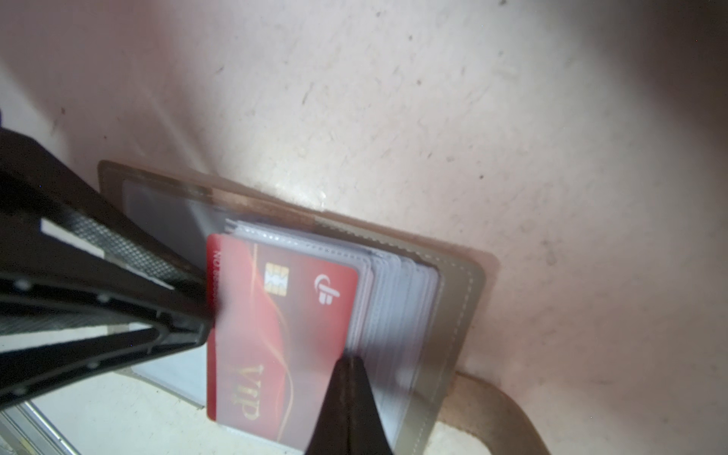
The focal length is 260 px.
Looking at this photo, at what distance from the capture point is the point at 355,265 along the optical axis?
83 mm

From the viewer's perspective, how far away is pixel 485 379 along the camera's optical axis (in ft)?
0.296

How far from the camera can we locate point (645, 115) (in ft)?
0.203

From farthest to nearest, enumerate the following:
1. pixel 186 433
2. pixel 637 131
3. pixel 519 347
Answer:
pixel 186 433 → pixel 519 347 → pixel 637 131

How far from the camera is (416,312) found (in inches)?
3.29

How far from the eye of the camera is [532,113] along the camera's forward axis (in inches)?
2.64

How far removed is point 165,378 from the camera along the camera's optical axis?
129 millimetres

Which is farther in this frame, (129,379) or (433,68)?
(129,379)

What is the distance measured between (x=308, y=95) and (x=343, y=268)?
2.08 inches

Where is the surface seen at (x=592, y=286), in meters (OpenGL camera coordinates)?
(0.070, -0.016, -0.074)

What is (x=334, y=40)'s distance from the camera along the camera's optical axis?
2.94 inches

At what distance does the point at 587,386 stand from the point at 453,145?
8.4cm

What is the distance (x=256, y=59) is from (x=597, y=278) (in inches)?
4.74

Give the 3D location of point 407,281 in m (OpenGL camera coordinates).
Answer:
(0.018, -0.016, -0.081)

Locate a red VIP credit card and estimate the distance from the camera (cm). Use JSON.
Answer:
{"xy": [275, 327], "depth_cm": 9.5}

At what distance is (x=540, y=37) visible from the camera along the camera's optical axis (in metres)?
0.063

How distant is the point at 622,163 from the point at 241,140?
11.3cm

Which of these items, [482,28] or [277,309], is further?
[277,309]
